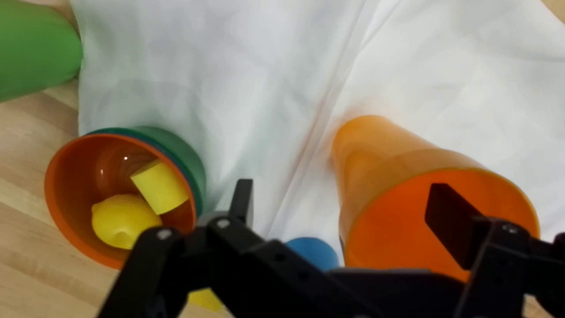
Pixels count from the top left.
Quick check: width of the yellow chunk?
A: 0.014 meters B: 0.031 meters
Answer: B
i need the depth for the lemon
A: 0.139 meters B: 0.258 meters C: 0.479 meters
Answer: B
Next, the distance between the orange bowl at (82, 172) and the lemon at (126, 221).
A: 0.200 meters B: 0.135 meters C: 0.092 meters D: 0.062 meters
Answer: D
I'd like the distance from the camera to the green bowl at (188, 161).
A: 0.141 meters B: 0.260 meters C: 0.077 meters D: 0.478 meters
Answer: B
